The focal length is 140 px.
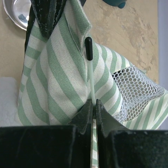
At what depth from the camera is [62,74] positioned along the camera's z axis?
0.313ft

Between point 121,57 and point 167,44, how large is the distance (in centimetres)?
52.1

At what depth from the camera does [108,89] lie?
0.130 metres

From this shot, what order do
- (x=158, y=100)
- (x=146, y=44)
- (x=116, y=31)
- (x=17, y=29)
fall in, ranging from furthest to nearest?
(x=146, y=44)
(x=116, y=31)
(x=17, y=29)
(x=158, y=100)

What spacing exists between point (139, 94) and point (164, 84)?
43.3 cm

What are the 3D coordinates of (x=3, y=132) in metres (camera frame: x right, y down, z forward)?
(-0.020, 0.012, 0.035)

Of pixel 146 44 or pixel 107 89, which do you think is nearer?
pixel 107 89

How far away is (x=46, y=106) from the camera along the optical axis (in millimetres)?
109

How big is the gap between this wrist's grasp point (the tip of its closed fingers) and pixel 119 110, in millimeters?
34

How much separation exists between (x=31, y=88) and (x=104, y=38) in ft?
1.271

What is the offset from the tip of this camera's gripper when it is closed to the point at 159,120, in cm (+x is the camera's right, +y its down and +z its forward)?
(14.4, 5.6, 12.2)

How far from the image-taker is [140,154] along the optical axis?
0.029 meters

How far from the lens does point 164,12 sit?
577 mm

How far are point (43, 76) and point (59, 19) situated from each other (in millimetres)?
42

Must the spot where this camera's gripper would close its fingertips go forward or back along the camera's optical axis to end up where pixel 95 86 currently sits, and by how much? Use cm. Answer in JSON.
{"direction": "back", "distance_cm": 2.8}

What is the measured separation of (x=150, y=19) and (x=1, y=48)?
54.8 centimetres

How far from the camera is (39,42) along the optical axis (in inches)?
4.55

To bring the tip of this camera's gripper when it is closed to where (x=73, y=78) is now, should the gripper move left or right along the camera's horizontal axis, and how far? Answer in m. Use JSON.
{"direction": "left", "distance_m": 0.019}

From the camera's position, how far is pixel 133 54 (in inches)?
20.09

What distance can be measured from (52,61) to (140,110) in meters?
0.226

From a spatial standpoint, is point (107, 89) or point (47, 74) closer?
point (47, 74)

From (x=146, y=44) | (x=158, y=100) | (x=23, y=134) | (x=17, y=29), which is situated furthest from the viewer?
(x=146, y=44)

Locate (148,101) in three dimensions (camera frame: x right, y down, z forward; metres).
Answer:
(0.128, 0.034, 0.260)

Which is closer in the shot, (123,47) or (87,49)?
(87,49)

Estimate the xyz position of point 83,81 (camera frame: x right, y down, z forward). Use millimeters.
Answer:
(0, -2, 100)

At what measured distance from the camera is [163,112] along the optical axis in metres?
0.271

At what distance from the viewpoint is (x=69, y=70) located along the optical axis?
0.311 ft
